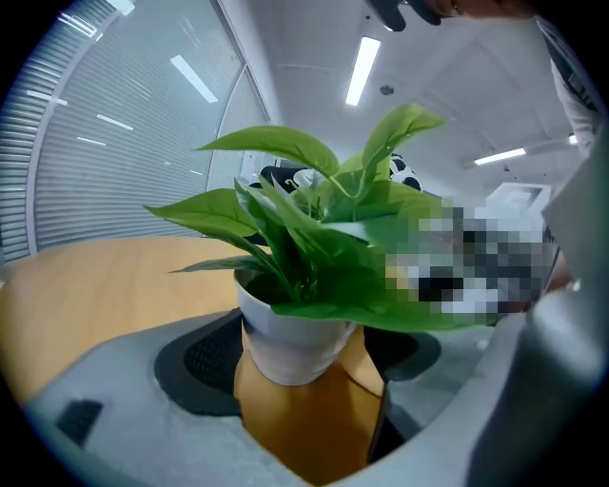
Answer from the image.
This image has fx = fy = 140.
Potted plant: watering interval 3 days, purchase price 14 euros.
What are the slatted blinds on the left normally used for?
They block light and give privacy.
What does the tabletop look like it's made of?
Wood or wood laminate
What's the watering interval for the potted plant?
3 days
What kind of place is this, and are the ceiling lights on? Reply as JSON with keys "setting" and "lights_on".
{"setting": "indoor office-like room", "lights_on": true}
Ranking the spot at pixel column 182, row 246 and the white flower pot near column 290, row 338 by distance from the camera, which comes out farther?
spot at pixel column 182, row 246
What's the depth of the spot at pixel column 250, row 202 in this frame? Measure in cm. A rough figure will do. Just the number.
8
